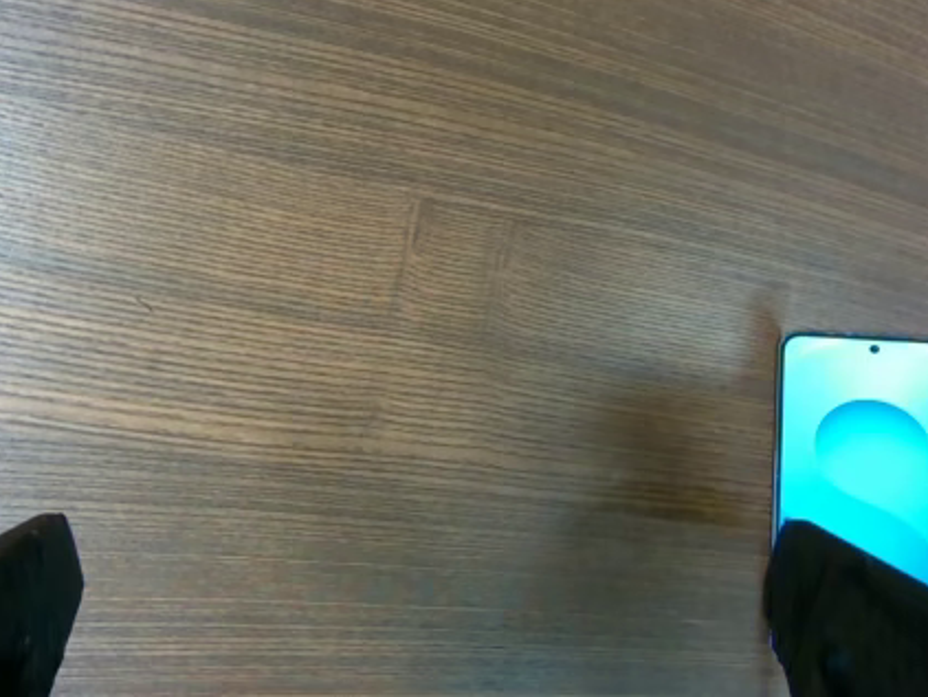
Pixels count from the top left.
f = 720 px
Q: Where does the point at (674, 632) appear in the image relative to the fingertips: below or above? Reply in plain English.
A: In the image, the point at (674, 632) is below the fingertips.
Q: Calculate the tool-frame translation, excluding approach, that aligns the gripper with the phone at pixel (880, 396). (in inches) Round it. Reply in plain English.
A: Aligning the claw with the phone at pixel (880, 396) in gripper coordinates takes 7 inches to the right and 4 inches down.
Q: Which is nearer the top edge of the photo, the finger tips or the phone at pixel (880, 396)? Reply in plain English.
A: The phone at pixel (880, 396) is nearer the top of the photo than the finger tips.
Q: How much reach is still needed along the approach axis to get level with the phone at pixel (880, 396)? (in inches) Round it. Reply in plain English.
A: Projected onto the approach axis, the distance from the fingertips to the phone at pixel (880, 396) comes to 7 inches.
